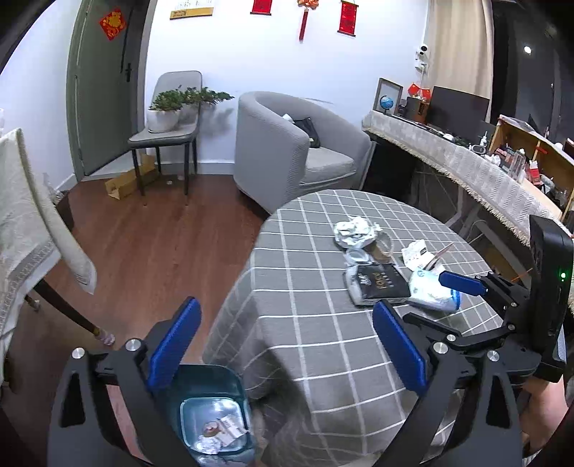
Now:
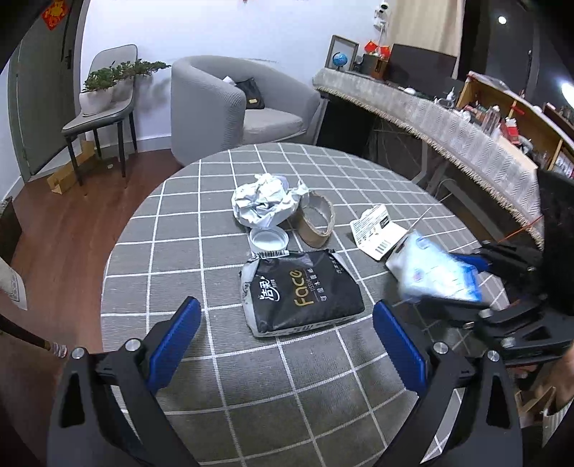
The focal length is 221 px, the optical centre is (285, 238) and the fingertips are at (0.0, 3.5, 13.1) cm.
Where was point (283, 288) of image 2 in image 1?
[372, 279]
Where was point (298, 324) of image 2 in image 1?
[379, 297]
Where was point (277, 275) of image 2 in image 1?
[367, 273]
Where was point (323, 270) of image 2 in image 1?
[390, 273]
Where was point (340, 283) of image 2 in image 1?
[399, 281]
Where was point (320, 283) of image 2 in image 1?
[389, 279]
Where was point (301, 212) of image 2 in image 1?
[375, 242]
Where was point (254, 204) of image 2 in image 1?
[352, 234]
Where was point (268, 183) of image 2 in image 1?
[360, 222]
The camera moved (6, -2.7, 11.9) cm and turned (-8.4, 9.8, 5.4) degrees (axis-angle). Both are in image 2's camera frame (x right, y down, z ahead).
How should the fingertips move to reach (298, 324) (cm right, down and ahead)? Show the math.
In image 1: (379, 297)
Lens distortion: small
Without the rotation = (379, 297) rotated by (8.4, -9.8, -5.4) degrees = (339, 254)
Parallax in y = 254 - 324 = -70 px
Pixels from centre = 254 - 238 = 16 px
Depth = (focal length * move down - pixels from centre * move ahead) / parallax = (221 * (-2.7) - 16 * 11.9) / (-70) = (-596.7 - 190.4) / (-70) = -787.1 / (-70) = 11.2 cm
Right of the camera ≈ 0.7 cm
Down from the camera ≈ 4.6 cm
Offset = (right, down, depth) - fingertips = (0.7, 4.6, 11.2) - (0.0, 3.5, 13.1) = (0.7, 1.1, -1.9) cm
Would closing now pinch that exact spot? yes
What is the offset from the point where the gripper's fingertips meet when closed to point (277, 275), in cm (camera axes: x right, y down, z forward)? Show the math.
In image 1: (367, 273)
Lens distortion: too large to triangulate
Estimated depth ≈ 14.0 cm
Right of the camera = (x - centre x) * depth / focal length = (277 - 285) * 14.0 / 221 = -0.5 cm
Down from the camera = (y - centre y) * depth / focal length = (275 - 238) * 14.0 / 221 = 2.3 cm
Offset = (right, down, depth) - fingertips = (-0.5, 2.3, 14.0) - (0.0, 3.5, 13.1) = (-0.5, -1.2, 0.9) cm
Would closing now pinch that exact spot? maybe
